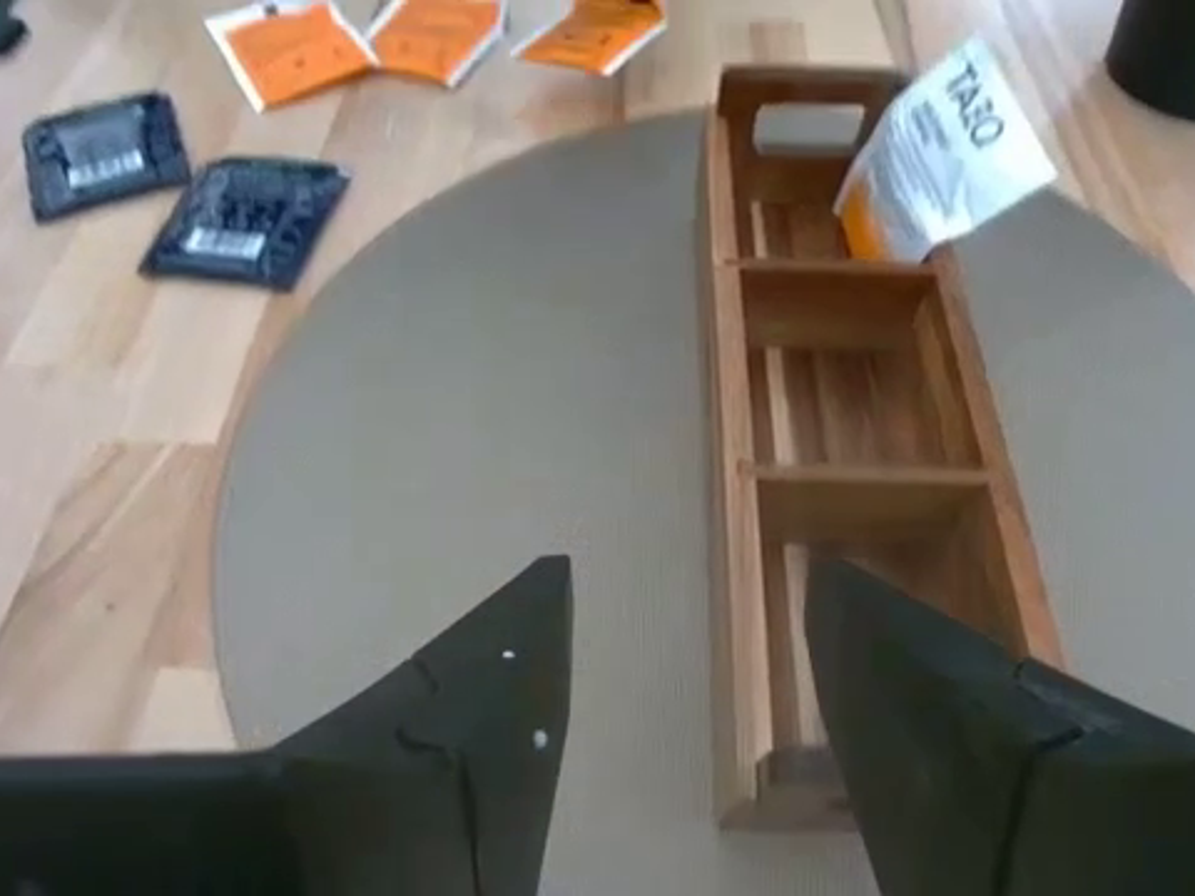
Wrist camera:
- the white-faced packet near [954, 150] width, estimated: 76 mm
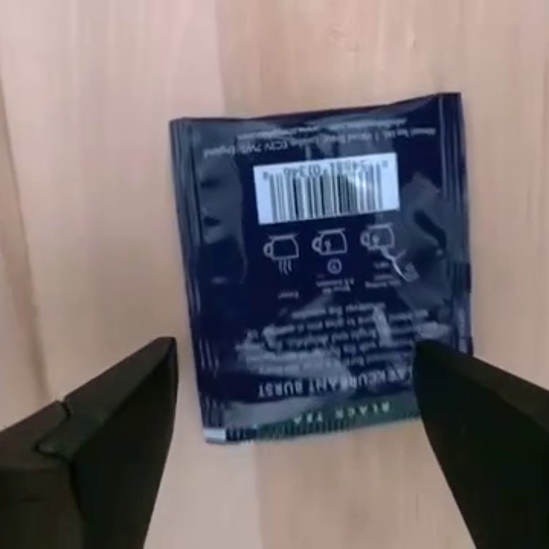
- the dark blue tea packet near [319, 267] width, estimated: 64 mm
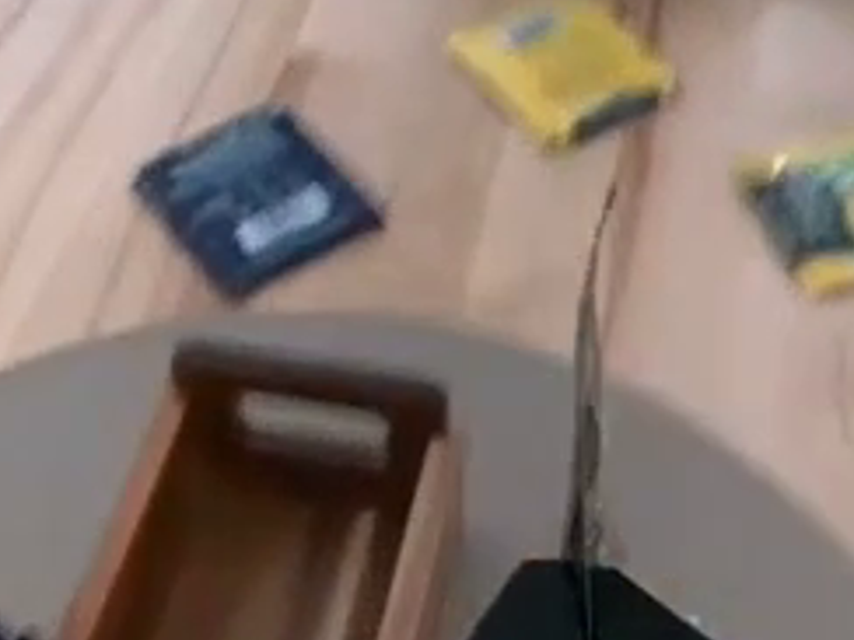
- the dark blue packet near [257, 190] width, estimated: 65 mm
